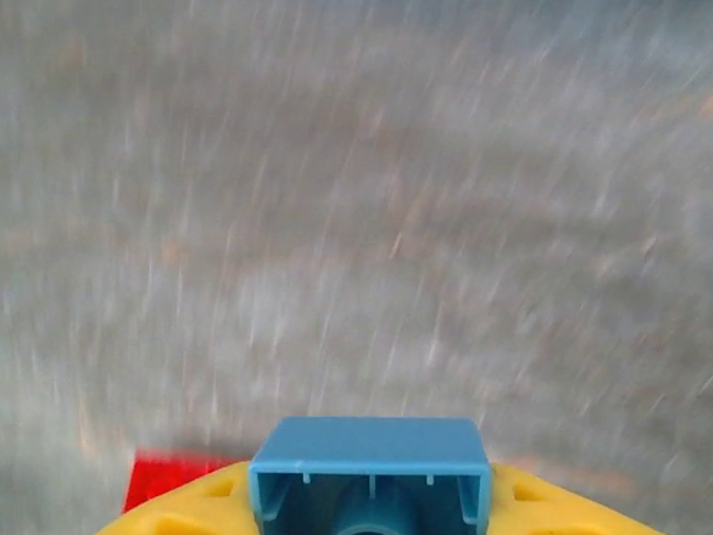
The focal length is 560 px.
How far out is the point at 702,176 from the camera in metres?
0.225

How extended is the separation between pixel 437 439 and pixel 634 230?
0.604ft

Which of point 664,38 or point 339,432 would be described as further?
point 664,38

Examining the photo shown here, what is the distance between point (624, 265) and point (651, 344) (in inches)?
1.33

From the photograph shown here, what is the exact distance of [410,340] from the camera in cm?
24.0

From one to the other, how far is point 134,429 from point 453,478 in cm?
22.7

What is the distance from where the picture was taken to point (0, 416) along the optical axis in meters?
0.294

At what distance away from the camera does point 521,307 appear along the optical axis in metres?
0.230

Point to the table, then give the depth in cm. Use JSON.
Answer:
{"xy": [380, 160], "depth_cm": 27.7}

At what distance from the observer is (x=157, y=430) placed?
0.263m

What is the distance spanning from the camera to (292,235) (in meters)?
0.277

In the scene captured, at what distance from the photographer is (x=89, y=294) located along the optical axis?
30.4 cm

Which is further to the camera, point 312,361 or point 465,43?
point 465,43

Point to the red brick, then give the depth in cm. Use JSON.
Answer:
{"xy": [171, 473], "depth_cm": 23.0}

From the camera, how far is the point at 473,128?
26.7 cm

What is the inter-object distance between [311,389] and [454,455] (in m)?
0.177

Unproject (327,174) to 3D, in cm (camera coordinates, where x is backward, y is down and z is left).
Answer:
(-28.4, -4.6, 1.4)

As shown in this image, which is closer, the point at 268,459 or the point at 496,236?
the point at 268,459

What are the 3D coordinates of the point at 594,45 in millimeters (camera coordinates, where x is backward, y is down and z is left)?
(-263, -105, -113)
